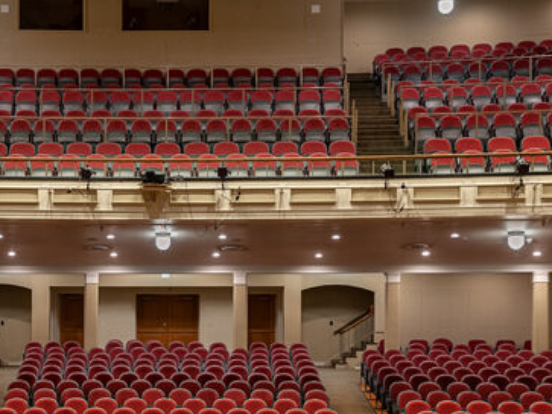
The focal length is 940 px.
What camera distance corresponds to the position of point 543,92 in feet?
66.6

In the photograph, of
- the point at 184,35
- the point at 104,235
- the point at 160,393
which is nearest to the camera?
the point at 160,393

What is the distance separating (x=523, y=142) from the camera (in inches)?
639

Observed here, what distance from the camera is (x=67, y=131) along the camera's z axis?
18266 mm

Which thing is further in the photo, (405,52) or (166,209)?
(405,52)

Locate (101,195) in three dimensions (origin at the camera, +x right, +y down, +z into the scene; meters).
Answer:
(-2.60, -0.17, 13.76)

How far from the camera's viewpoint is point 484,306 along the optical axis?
2482 centimetres

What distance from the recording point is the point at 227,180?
14.0m

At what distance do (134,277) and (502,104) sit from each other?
10.3 meters

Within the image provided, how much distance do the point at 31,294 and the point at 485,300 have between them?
11.8m

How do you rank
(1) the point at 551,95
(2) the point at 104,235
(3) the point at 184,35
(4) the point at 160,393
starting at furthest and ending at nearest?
(3) the point at 184,35
(1) the point at 551,95
(2) the point at 104,235
(4) the point at 160,393

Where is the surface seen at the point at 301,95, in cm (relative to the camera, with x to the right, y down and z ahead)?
(57, -254, 2143)

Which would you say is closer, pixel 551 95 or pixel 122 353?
pixel 122 353

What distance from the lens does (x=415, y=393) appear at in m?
12.7

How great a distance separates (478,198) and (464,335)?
459 inches

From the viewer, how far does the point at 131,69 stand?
23.2 m

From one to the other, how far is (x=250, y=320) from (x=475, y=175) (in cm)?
1269

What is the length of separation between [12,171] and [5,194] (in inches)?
19.4

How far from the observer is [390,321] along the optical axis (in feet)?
70.6

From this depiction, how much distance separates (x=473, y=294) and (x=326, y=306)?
3791mm

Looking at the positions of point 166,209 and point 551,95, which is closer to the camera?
point 166,209

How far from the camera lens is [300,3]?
2450 cm

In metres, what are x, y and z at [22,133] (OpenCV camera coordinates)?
(-4.94, -1.44, 17.84)
